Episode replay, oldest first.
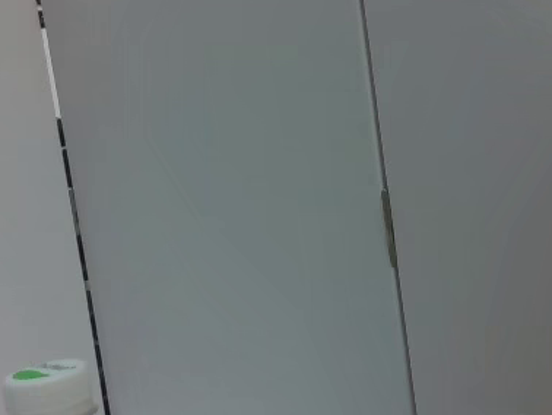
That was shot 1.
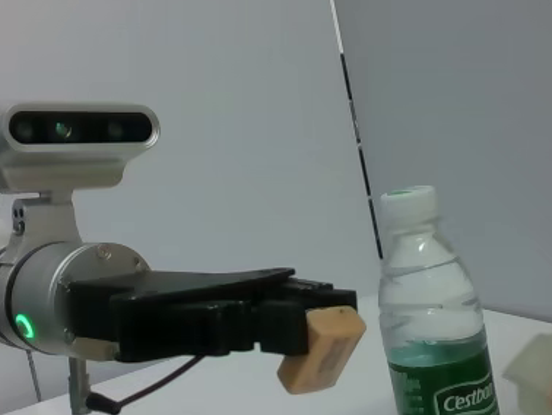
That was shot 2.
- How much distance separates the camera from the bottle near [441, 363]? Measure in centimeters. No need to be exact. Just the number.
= 49
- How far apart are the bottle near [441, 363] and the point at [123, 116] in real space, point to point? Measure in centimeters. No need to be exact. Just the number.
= 22
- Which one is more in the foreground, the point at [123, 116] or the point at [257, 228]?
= point at [123, 116]
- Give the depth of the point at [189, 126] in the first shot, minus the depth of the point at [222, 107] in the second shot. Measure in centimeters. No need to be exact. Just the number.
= -28
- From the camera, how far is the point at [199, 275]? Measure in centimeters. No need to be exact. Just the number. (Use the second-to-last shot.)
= 71
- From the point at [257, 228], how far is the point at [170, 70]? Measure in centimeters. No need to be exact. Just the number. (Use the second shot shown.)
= 20
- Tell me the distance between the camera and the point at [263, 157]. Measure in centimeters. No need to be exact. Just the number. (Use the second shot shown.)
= 98
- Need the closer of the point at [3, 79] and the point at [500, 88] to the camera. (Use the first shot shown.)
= point at [500, 88]
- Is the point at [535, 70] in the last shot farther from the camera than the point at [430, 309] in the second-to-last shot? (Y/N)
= Y.
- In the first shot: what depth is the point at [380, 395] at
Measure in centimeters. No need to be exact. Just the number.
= 57
